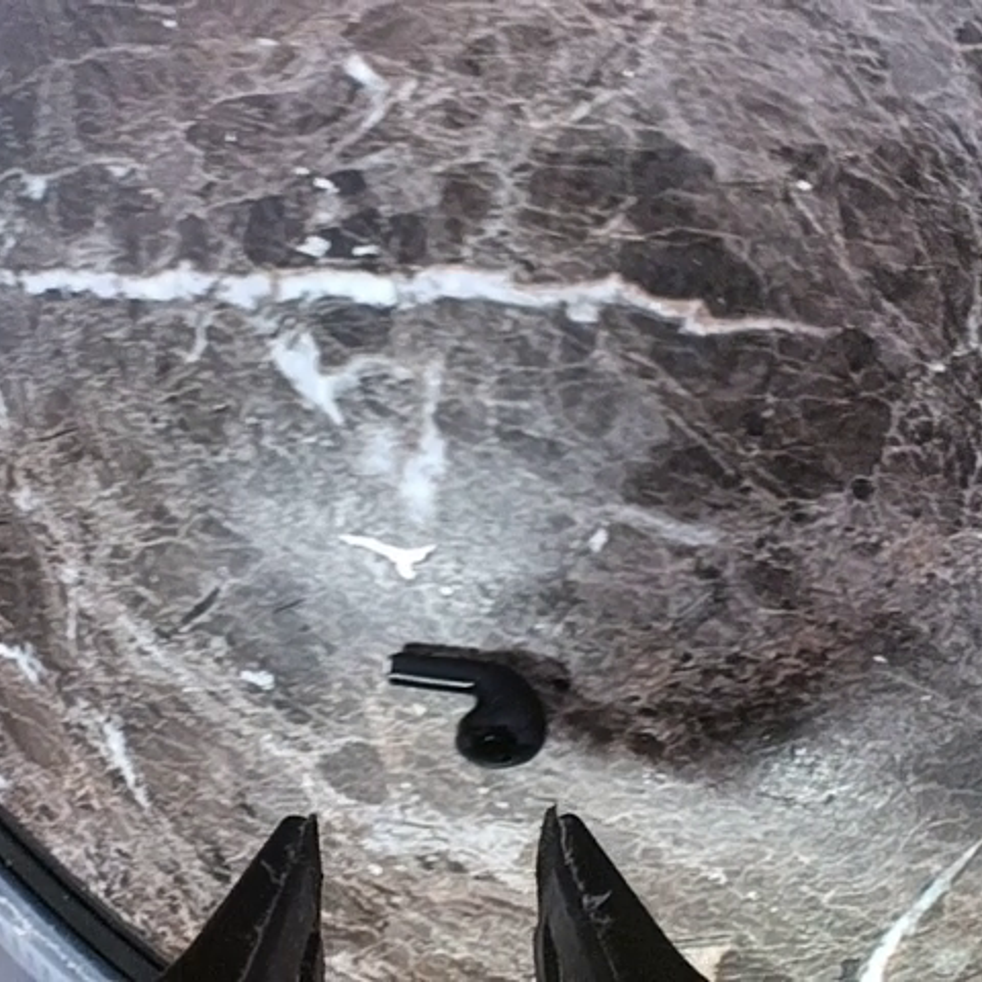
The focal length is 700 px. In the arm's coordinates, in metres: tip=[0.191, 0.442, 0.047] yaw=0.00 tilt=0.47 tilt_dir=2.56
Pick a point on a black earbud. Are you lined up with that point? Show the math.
Black earbud: pixel (502, 731)
Where the gripper would land: (485, 765)
Offset right in the picture ≈ 0.002 m
Offset up in the picture ≈ 0.008 m
Picture right, in the arm's axes = (cos(yaw), sin(yaw)) = (cos(0.00), sin(0.00)) = (1.000, 0.000)
Picture up, in the arm's axes = (-sin(yaw), cos(yaw)) = (0.000, 1.000)
Move = offset right × picture right + offset up × picture up = 0.002 × (1.000, 0.000) + 0.008 × (0.000, 1.000) = (0.002, 0.008) m
Target = tip + move = (0.191, 0.442) + (0.002, 0.008) = (0.193, 0.450) m
Length of the move = √(0.002² + 0.008²) = 0.008 m
Lined up (within 0.02 m)? 0.008 < 0.02, so yes
